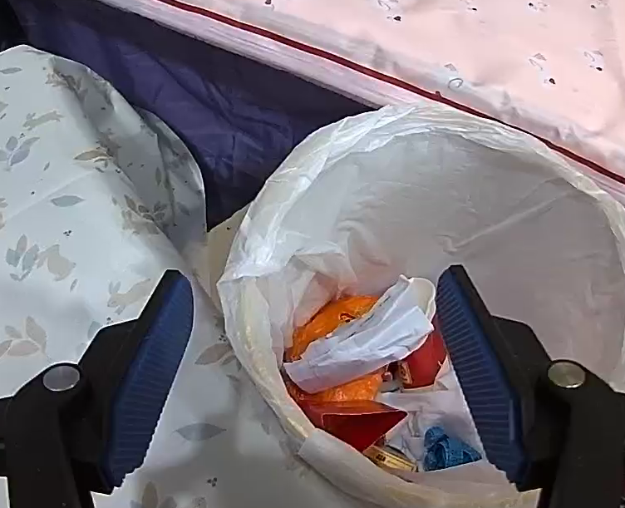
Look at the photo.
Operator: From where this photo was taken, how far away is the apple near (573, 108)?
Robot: no apple visible
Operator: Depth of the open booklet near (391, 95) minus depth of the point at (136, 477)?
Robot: not in the image
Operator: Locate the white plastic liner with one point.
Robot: (510, 184)
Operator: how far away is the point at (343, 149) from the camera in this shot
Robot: 12.0 inches
